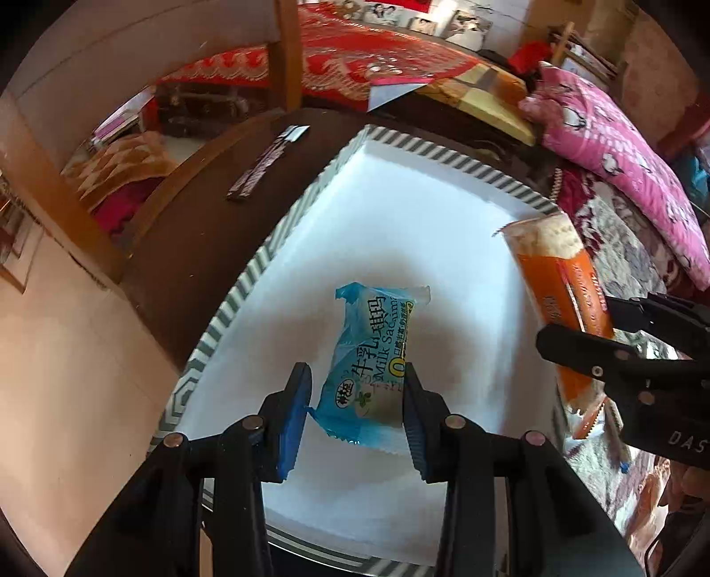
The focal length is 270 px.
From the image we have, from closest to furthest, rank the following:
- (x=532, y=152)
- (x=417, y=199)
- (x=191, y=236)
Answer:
(x=191, y=236)
(x=417, y=199)
(x=532, y=152)

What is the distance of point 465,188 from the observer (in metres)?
0.25

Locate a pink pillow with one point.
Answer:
(621, 155)

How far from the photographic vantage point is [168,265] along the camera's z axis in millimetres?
189

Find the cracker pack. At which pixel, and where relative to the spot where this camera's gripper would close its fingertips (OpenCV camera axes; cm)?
(558, 302), offset (9.7, -3.3, -2.8)

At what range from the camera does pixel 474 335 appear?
18.2 centimetres

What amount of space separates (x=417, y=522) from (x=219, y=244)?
247 mm

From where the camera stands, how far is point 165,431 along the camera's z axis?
10.7 cm

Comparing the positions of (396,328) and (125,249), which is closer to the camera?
(396,328)

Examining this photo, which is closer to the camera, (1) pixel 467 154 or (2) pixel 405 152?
(2) pixel 405 152

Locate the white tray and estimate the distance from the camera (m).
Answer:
(399,221), 0.222 m

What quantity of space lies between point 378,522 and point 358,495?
22 millimetres

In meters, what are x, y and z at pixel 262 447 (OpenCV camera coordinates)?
(-0.027, 0.044, 0.070)

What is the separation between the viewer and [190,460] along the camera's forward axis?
0.198 ft

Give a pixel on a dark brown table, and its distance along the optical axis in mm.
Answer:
(199, 231), 206 mm

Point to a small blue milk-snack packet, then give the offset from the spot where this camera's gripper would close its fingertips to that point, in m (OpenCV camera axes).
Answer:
(373, 359), offset (0.008, -0.010, -0.022)

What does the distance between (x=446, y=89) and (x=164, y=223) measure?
1.717 feet

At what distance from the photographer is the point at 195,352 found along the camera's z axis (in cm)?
12.2

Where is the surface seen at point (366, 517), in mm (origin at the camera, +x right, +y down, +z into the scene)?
(7, 127, 121)

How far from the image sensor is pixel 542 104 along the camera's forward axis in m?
0.34

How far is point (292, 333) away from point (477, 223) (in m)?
0.19

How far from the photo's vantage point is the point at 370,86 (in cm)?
39.6
